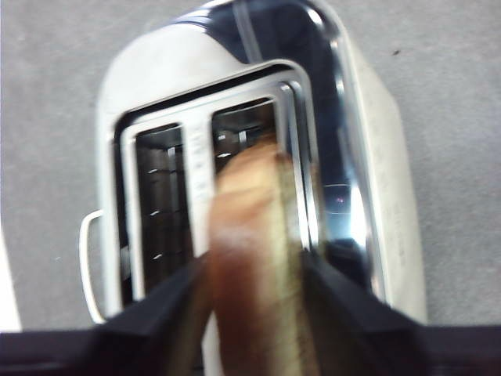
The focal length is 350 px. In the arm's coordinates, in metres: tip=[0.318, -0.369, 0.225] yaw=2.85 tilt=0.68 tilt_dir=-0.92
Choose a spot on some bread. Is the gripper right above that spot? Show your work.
Bread: pixel (254, 266)
Spot straight below the gripper: (256, 260)
Gap right in the picture ≈ 0.009 m
Gap up in the picture ≈ 0.002 m
Picture right, in the arm's axes = (cos(yaw), sin(yaw)) = (cos(2.85), sin(2.85)) = (-0.958, 0.287)
Picture up, in the arm's axes = (-sin(yaw), cos(yaw)) = (-0.287, -0.958)
Move = gap right × picture right + gap up × picture up = 0.009 × (-0.958, 0.287) + 0.002 × (-0.287, -0.958) = (-0.009, 0.001) m
Goal = tip + move = (0.318, -0.369) + (-0.009, 0.001) = (0.309, -0.368) m
Length of the move = √((-0.009)² + 0.001²) = 0.009 m
Lined up (within 0.02 m)? 0.009 < 0.02, so yes
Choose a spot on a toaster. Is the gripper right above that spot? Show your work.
Toaster: pixel (237, 70)
Spot straight below the gripper: (256, 260)
Gap right in the picture ≈ -0.024 m
Gap up in the picture ≈ 0.084 m
Picture right, in the arm's axes = (cos(yaw), sin(yaw)) = (cos(2.85), sin(2.85)) = (-0.958, 0.287)
Picture up, in the arm's axes = (-sin(yaw), cos(yaw)) = (-0.287, -0.958)
Move = gap right × picture right + gap up × picture up = -0.024 × (-0.958, 0.287) + 0.084 × (-0.287, -0.958) = (-0.001, -0.087) m
Goal = tip + move = (0.318, -0.369) + (-0.001, -0.087) = (0.317, -0.456) m
Length of the move = √((-0.001)² + (-0.087)²) = 0.087 m
Lined up (within 0.02 m)? 0.087 ≥ 0.02, so no
